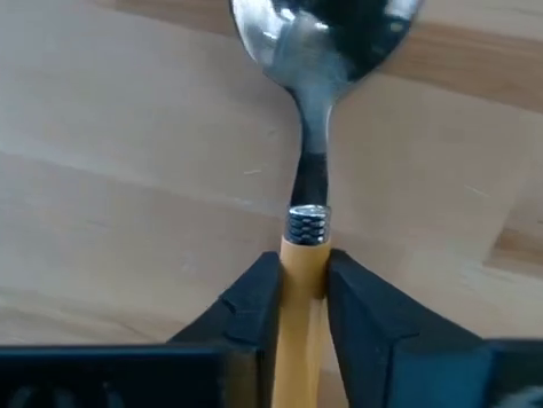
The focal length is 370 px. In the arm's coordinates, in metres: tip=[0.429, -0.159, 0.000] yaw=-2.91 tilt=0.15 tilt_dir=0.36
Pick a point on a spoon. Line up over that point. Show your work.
Spoon: at (320, 39)
Going straight down, the gripper lands at: (305, 264)
Gap right in the picture ≈ 0.001 m
Gap up in the picture ≈ 0.061 m
Picture right, in the arm's axes = (cos(yaw), sin(yaw)) = (cos(-2.91), sin(-2.91)) = (-0.973, -0.230)
Picture up, in the arm's axes = (-sin(yaw), cos(yaw)) = (0.230, -0.973)
Move = gap right · picture right + gap up · picture up = 0.001 · (-0.973, -0.230) + 0.061 · (0.230, -0.973) = (0.013, -0.060) m
Target = tip + move = (0.429, -0.159) + (0.013, -0.060) = (0.442, -0.219) m
Length of the move = √(0.013² + (-0.060)²) = 0.061 m
Already lined up (within 0.02 m)? 0.061 ≥ 0.02, so no
